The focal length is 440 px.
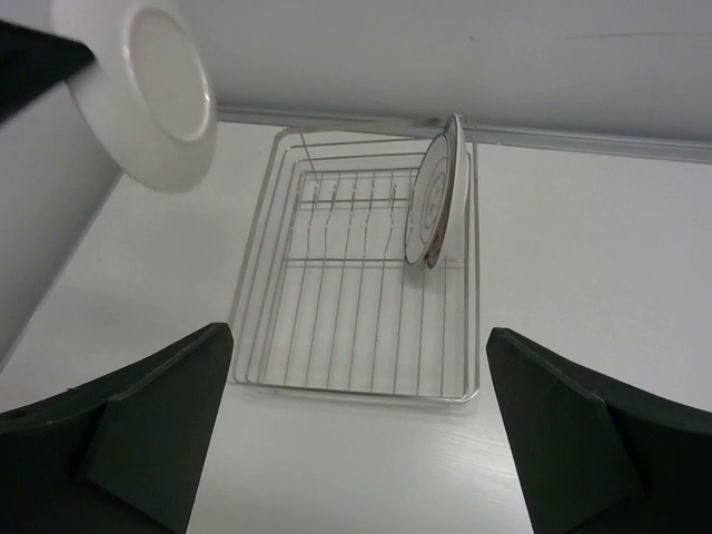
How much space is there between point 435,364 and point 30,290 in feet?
2.560

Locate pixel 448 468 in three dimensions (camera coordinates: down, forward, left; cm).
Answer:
(23.6, 52.4, -10.2)

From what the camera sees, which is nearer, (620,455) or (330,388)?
(620,455)

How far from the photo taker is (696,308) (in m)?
0.550

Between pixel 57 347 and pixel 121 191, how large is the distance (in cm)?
31.8

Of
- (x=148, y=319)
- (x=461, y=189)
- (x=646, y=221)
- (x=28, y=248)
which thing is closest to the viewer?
(x=461, y=189)

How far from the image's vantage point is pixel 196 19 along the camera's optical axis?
2.526 feet

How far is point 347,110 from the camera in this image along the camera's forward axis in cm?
85.2

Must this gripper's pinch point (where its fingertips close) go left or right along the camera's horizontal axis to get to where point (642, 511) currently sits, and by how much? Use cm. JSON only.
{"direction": "right", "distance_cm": 4.7}

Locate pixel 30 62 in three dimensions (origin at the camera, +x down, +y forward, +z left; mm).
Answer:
(-119, 247, 190)

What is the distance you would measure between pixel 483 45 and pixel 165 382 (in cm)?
70.4

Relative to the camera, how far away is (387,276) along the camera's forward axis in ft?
2.146

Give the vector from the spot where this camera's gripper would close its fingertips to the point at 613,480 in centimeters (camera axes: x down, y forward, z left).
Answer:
(1.5, -7.4, -4.6)

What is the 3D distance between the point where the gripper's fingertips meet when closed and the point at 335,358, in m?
0.473

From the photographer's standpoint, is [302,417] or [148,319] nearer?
[302,417]

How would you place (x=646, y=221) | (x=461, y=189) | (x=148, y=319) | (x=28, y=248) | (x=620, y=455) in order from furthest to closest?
(x=28, y=248), (x=148, y=319), (x=646, y=221), (x=461, y=189), (x=620, y=455)

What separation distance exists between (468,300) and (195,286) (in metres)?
0.437

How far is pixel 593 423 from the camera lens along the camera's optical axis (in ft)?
0.267

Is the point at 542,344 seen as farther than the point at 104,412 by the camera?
Yes

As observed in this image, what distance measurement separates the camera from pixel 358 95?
2.659 ft

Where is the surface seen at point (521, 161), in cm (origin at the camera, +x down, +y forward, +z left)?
(-17.8, 70.3, -25.3)

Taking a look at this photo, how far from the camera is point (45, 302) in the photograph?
2.525 ft

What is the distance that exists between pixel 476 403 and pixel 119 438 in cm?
52.5

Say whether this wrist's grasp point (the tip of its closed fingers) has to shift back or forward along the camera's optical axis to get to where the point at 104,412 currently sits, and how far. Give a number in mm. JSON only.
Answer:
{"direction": "back", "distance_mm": 72}

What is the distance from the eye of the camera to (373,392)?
56.2 centimetres

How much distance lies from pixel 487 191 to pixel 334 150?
0.286 meters

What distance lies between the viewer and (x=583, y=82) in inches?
26.00
